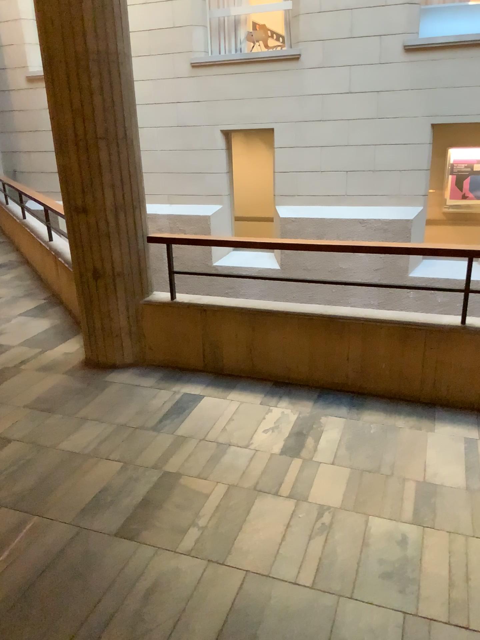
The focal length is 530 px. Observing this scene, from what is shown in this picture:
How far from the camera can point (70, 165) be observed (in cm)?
332

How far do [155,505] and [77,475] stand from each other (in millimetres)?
475

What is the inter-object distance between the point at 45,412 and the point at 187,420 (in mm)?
872

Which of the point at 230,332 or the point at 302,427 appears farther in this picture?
the point at 230,332

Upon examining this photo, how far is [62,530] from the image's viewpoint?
2.23 m

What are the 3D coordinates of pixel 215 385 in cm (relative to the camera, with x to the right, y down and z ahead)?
(-16, 47, 347)

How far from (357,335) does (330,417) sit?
54 centimetres

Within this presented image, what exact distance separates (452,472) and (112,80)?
9.47ft

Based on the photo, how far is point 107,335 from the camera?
12.1ft

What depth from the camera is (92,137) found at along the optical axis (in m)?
3.22

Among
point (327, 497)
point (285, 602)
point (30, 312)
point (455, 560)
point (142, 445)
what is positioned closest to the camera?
point (285, 602)

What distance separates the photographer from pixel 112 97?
324 centimetres

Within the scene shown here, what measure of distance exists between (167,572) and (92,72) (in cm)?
270

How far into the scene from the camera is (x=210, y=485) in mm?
2490

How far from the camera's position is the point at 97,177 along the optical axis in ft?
10.8

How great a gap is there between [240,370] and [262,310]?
0.45 metres

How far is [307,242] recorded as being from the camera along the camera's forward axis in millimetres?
3156

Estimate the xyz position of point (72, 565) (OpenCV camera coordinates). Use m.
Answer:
(-0.64, 0.97, 2.05)

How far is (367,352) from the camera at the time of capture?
3229 mm

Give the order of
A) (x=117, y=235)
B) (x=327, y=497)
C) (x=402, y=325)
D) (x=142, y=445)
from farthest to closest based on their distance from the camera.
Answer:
(x=117, y=235) > (x=402, y=325) > (x=142, y=445) > (x=327, y=497)

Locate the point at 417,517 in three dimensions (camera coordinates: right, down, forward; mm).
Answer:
(753, 863, 2238)

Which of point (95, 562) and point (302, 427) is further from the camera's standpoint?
point (302, 427)

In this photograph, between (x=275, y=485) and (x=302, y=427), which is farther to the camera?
(x=302, y=427)
